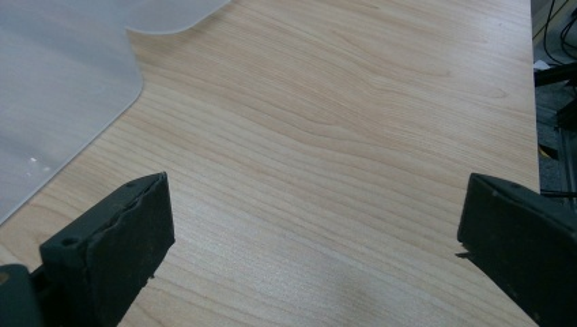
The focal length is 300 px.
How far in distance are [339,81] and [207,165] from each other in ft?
0.366

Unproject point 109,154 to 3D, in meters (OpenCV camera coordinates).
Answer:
(-0.096, -0.005, 0.159)

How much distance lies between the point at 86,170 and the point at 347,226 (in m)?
0.138

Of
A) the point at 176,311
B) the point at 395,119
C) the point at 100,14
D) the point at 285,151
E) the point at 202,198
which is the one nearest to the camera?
the point at 176,311

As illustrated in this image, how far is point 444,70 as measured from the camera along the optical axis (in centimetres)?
22.9

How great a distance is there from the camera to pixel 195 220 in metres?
0.145

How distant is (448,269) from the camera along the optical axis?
0.473 feet

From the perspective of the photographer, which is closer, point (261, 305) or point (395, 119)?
point (261, 305)

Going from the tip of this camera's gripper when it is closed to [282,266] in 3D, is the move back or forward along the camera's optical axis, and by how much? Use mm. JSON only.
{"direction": "forward", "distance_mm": 24}

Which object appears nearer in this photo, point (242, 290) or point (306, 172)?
point (242, 290)

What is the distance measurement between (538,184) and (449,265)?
8.8cm

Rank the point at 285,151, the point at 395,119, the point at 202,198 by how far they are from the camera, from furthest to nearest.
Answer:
the point at 395,119 > the point at 285,151 > the point at 202,198

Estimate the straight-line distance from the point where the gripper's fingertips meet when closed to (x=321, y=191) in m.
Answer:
0.049

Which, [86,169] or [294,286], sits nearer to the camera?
[294,286]

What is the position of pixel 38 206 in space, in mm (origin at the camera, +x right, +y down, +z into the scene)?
(-119, 20, 140)

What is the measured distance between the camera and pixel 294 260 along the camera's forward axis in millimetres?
139

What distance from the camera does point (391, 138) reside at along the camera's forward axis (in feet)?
0.610

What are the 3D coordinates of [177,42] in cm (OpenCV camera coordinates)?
(-8.0, -8.8, 21.4)

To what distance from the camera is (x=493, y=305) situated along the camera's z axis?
0.449 ft

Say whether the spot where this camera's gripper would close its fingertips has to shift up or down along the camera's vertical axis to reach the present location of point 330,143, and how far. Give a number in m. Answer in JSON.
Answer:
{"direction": "up", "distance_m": 0.021}

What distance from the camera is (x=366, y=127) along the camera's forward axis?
189 mm

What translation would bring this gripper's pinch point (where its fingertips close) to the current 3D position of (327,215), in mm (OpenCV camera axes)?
(12, 18, 41)

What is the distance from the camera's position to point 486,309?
13.6 cm

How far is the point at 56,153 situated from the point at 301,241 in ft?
0.449

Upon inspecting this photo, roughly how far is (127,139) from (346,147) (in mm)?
126

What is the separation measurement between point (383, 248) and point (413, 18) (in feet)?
0.725

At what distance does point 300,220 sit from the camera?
15.0 cm
